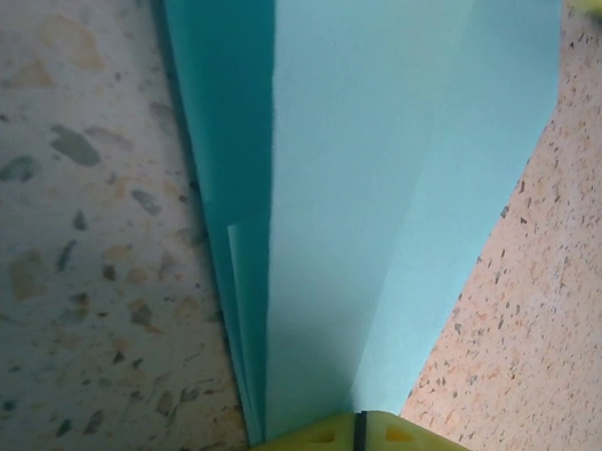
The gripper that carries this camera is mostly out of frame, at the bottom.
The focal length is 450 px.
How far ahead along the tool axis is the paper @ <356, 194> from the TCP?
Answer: Approx. 0.7 cm
